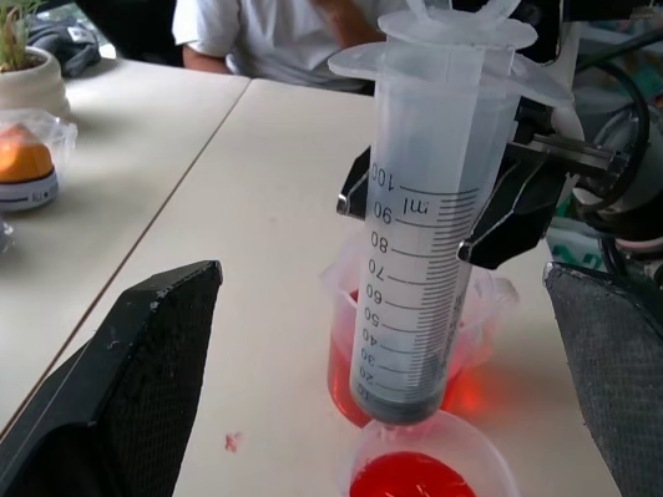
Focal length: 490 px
Work out how far point (247, 308) is from point (277, 76).
[A] 0.333 metres [B] 0.684 metres
Answer: [B]
Tell me the distance from the viewpoint to point (401, 465).
[A] 0.229 metres [B] 0.138 metres
Answer: [A]
How far into the scene is point (629, 81), counting from the camera?
[A] 0.248 metres [B] 0.470 metres
Answer: [A]
Let me know the depth of point (247, 308).
[A] 0.223 metres [B] 0.376 metres
Answer: [B]
Which of point (467, 160) and point (57, 86) is at the greater distance from the camera?
[A] point (57, 86) [B] point (467, 160)
Answer: [A]
For the log: distance between point (629, 81) and point (467, 160)?
[A] 0.314 metres [B] 0.168 metres
Answer: [B]
